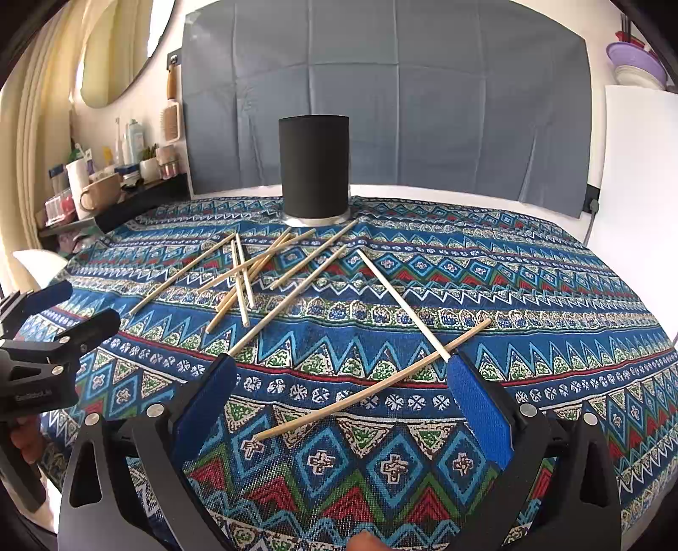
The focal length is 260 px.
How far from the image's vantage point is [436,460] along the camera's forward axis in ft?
0.345

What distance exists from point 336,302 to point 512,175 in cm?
61.1

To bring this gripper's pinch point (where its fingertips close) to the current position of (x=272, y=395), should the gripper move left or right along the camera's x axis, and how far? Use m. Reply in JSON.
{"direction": "left", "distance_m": 0.040}

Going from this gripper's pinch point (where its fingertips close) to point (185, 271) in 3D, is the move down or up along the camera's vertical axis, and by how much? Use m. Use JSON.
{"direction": "up", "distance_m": 0.050}

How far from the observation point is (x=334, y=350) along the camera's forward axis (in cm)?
17.6

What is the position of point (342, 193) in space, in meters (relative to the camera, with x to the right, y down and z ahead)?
(0.008, -0.136, 0.379)

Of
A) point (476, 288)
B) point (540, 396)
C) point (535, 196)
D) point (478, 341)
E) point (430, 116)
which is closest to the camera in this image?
point (540, 396)

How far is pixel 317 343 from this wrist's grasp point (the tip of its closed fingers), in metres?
0.055

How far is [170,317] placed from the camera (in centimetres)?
20.1

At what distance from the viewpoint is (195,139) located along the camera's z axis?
22.76 inches

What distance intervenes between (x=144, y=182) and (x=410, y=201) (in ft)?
2.411

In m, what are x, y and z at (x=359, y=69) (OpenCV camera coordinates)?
(0.051, -0.486, 0.444)

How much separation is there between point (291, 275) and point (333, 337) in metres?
0.097

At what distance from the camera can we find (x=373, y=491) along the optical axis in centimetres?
9.4

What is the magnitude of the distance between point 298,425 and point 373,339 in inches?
3.33

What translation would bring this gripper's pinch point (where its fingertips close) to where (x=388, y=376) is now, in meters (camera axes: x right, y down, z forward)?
(0.032, 0.023, 0.027)

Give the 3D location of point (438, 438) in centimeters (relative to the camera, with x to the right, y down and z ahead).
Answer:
(5.5, 8.5, 11.6)

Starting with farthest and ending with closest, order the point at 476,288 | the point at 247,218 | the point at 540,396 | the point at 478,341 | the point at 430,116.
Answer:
the point at 430,116 > the point at 247,218 > the point at 476,288 > the point at 478,341 > the point at 540,396

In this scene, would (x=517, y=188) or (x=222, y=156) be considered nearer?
(x=517, y=188)

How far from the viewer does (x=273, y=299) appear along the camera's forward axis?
0.225 meters

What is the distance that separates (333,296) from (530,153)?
25.74 inches

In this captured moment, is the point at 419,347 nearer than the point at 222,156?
Yes

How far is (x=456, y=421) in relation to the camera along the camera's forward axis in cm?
12.3

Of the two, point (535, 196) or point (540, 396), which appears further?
point (535, 196)

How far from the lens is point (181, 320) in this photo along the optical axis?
0.199 meters

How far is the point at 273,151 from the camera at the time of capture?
0.583 m

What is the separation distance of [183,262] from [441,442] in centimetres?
32.0
